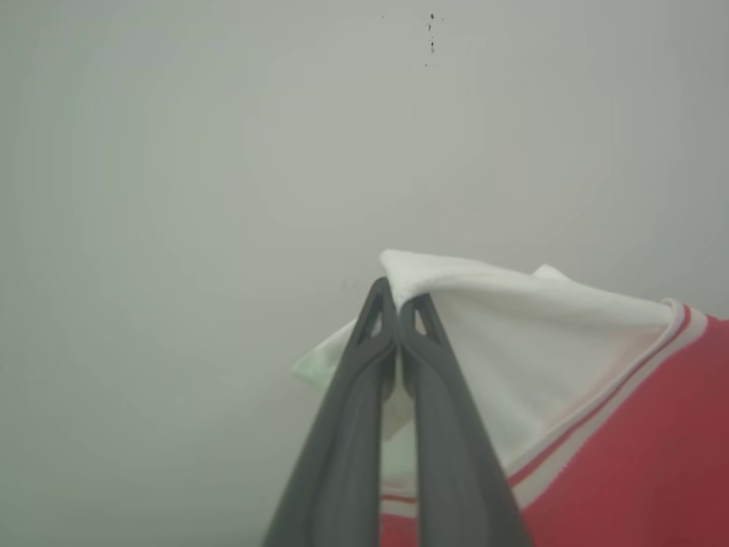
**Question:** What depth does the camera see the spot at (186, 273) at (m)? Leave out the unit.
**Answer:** 0.42

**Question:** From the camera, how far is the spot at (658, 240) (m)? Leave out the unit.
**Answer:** 0.46

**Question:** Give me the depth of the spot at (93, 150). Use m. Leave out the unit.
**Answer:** 0.38

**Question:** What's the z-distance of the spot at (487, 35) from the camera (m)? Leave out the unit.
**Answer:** 0.38

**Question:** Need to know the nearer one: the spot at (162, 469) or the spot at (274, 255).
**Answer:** spot at (274, 255)

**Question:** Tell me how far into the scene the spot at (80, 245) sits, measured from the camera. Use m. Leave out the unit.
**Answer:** 0.41

